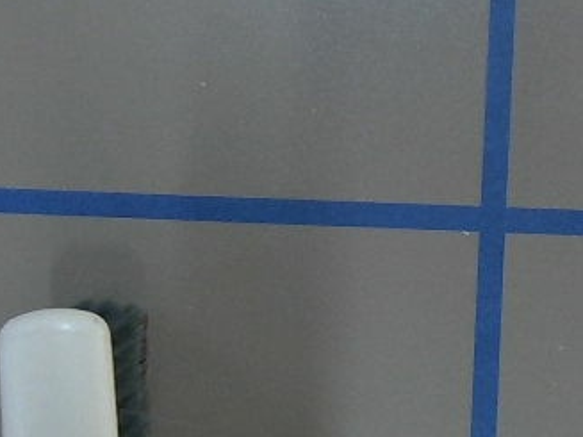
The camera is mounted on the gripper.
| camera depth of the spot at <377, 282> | 319mm |
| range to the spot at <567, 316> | 310mm |
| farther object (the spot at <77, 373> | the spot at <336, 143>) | The spot at <336, 143> |
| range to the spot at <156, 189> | 330mm |
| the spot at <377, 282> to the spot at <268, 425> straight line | 70mm |
